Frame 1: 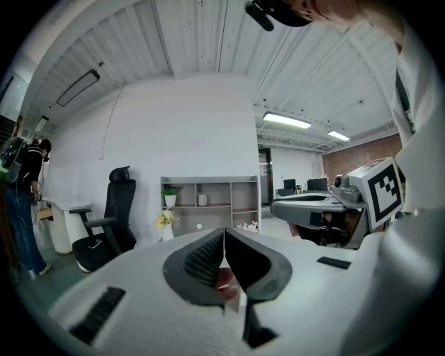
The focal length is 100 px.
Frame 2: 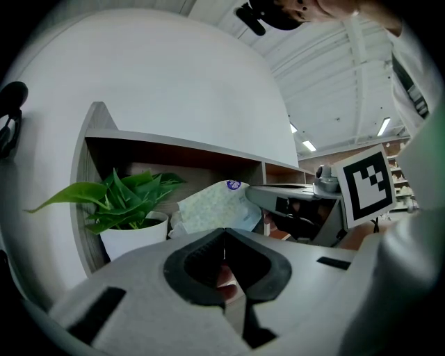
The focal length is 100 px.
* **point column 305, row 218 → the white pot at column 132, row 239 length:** 196 mm.
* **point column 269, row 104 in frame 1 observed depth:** 1865 mm.
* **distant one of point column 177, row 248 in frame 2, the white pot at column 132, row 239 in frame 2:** The white pot at column 132, row 239 in frame 2.
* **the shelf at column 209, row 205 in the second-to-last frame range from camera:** 915 mm.
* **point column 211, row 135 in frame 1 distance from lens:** 1047 mm.
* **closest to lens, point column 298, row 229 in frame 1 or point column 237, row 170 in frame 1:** Point column 298, row 229 in frame 1.
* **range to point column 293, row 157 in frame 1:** 4041 mm.
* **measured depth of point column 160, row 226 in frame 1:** 633 mm.
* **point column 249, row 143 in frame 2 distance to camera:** 396 mm.
